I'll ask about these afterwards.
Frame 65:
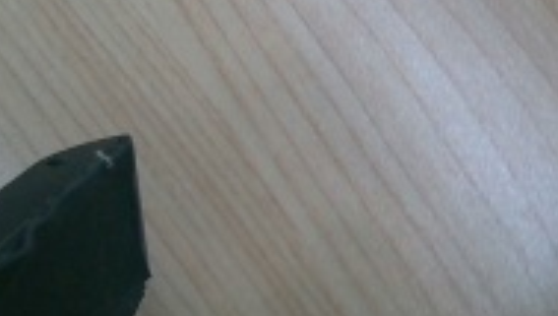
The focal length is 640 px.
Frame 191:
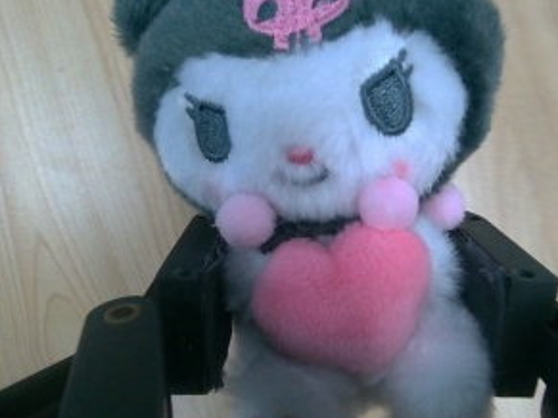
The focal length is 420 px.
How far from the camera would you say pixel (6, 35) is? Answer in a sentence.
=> Along the camera's viewing axis, pixel (6, 35) is 21.4 cm out.
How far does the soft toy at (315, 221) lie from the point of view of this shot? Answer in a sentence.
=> In camera coordinates, the soft toy at (315, 221) has a depth of 7.6 cm.
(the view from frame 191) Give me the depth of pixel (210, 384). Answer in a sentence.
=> The distance between the lens and pixel (210, 384) is 7.8 cm.
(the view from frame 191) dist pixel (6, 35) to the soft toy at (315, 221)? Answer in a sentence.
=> Measured point to point, pixel (6, 35) and the soft toy at (315, 221) are 21.7 cm apart.
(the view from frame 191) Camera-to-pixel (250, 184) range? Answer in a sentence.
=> The depth of pixel (250, 184) is 7.6 cm.
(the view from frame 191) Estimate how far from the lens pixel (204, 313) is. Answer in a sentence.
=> The distance from the camera to pixel (204, 313) is 7.5 cm.
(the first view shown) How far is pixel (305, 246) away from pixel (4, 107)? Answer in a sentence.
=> The 3D distance between pixel (305, 246) and pixel (4, 107) comes to 7.0 cm.
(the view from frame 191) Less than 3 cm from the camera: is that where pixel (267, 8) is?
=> no
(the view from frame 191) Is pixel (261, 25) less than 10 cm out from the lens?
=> yes
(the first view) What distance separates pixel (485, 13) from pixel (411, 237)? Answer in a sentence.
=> The distance from pixel (485, 13) to pixel (411, 237) is 5.2 cm.
